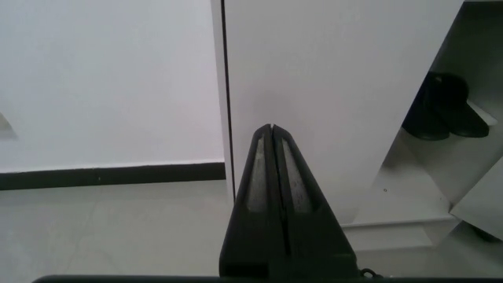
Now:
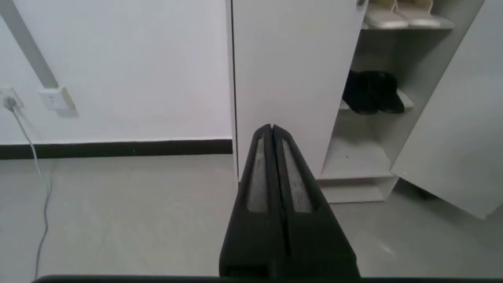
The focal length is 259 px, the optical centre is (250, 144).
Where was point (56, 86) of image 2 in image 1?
out of view
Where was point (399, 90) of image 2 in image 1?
[469, 101]
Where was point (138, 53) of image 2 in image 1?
[87, 51]
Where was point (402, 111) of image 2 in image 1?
[486, 133]
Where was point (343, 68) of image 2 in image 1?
[415, 71]
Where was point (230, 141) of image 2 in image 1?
[223, 164]
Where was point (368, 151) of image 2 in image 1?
[413, 181]
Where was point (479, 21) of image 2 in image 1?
out of view
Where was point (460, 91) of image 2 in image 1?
out of view
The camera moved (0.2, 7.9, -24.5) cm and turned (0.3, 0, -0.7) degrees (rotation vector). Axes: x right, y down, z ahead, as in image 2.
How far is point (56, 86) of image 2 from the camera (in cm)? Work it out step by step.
Match in image 1: out of view, so can't triangulate
Depth ≈ 83.6 cm
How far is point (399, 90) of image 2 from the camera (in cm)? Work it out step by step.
Match in image 1: (469, 101)
Lens distortion: small
Corrected for the turn = (469, 101) rotated by (-0.3, 0, 0.7) degrees = (469, 105)
Disparity in x = 469 - 399 = 70 px
Pixels from centre = 469 - 250 = 219 px
Depth = (focal length * move right - pixels from centre * move ahead) / disparity = (259 * 0.2 - 219 * (-24.5)) / 70 = (51.8 - (-5365.5)) / 70 = 5417.3 / 70 = 77.4 cm
